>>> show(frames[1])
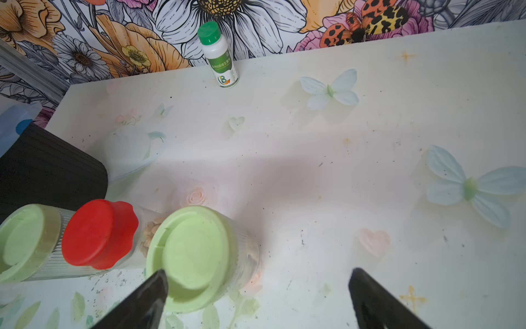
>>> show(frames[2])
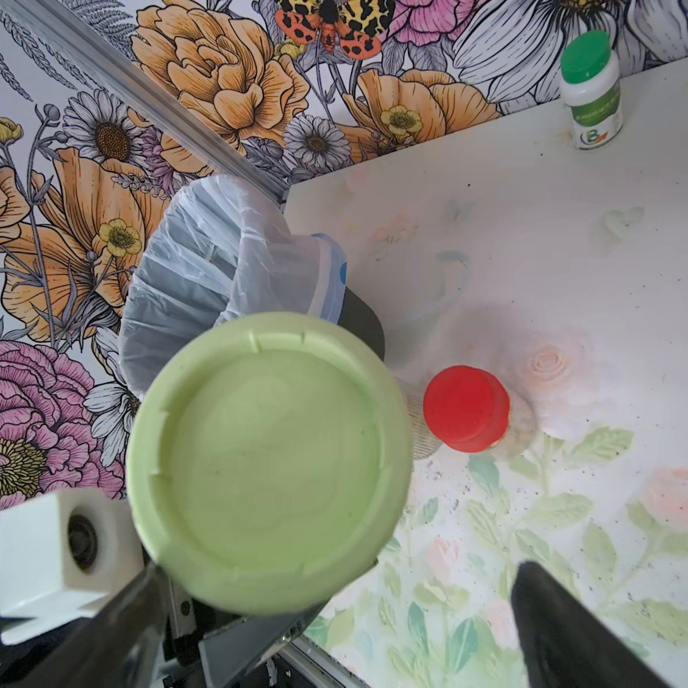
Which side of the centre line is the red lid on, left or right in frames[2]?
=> right
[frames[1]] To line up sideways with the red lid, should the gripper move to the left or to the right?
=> left
